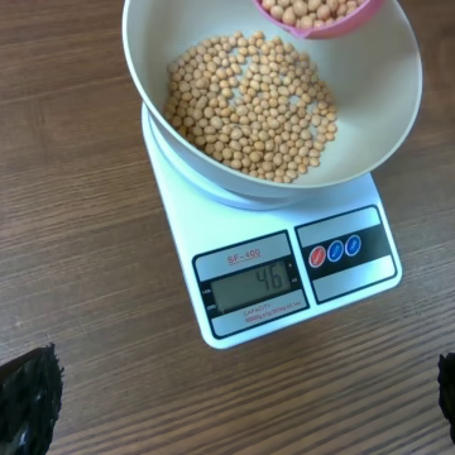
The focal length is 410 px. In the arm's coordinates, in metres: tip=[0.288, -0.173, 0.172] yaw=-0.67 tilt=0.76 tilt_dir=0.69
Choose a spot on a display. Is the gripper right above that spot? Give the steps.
Display: at (254, 285)
Going straight down, the gripper lands at: (202, 357)
Error right in the image ≈ 0.031 m
Error up in the image ≈ 0.046 m
Image right, in the arm's axes = (cos(yaw), sin(yaw)) = (cos(-0.67), sin(-0.67)) = (0.784, -0.621)
Image up, in the arm's axes = (-sin(yaw), cos(yaw)) = (0.621, 0.784)
Move = error right · image right + error up · image up = 0.031 · (0.784, -0.621) + 0.046 · (0.621, 0.784) = (0.053, 0.017) m
New position = tip + move = (0.288, -0.173) + (0.053, 0.017) = (0.341, -0.156) m
Length of the move = √(0.053² + 0.017²) = 0.056 m
Lined up (within 0.02 m)? 0.056 ≥ 0.02, so no
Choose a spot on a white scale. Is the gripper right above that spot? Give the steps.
White scale: at (282, 263)
Going straight down, the gripper lands at: (202, 357)
Error right in the image ≈ 0.048 m
Error up in the image ≈ 0.061 m
Image right, in the arm's axes = (cos(yaw), sin(yaw)) = (cos(-0.67), sin(-0.67)) = (0.784, -0.621)
Image up, in the arm's axes = (-sin(yaw), cos(yaw)) = (0.621, 0.784)
Move = error right · image right + error up · image up = 0.048 · (0.784, -0.621) + 0.061 · (0.621, 0.784) = (0.076, 0.018) m
New position = tip + move = (0.288, -0.173) + (0.076, 0.018) = (0.364, -0.155) m
Length of the move = √(0.076² + 0.018²) = 0.078 m
Lined up (within 0.02 m)? 0.078 ≥ 0.02, so no
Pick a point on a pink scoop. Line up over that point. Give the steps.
Pink scoop: at (344, 25)
Going straight down, the gripper lands at: (202, 357)
Error right in the image ≈ 0.046 m
Error up in the image ≈ 0.146 m
Image right, in the arm's axes = (cos(yaw), sin(yaw)) = (cos(-0.67), sin(-0.67)) = (0.784, -0.621)
Image up, in the arm's axes = (-sin(yaw), cos(yaw)) = (0.621, 0.784)
Move = error right · image right + error up · image up = 0.046 · (0.784, -0.621) + 0.146 · (0.621, 0.784) = (0.127, 0.086) m
New position = tip + move = (0.288, -0.173) + (0.127, 0.086) = (0.415, -0.087) m
Length of the move = √(0.127² + 0.086²) = 0.153 m
Lined up to begin with (within 0.02 m)? 0.153 ≥ 0.02, so no
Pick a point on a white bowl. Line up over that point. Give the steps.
White bowl: at (369, 63)
Going straight down, the gripper lands at: (202, 357)
Error right in the image ≈ 0.094 m
Error up in the image ≈ 0.187 m
Image right, in the arm's axes = (cos(yaw), sin(yaw)) = (cos(-0.67), sin(-0.67)) = (0.784, -0.621)
Image up, in the arm's axes = (-sin(yaw), cos(yaw)) = (0.621, 0.784)
Move = error right · image right + error up · image up = 0.094 · (0.784, -0.621) + 0.187 · (0.621, 0.784) = (0.190, 0.088) m
New position = tip + move = (0.288, -0.173) + (0.190, 0.088) = (0.478, -0.085) m
Length of the move = √(0.190² + 0.088²) = 0.209 m
Lined up to begin with (within 0.02 m)? 0.209 ≥ 0.02, so no
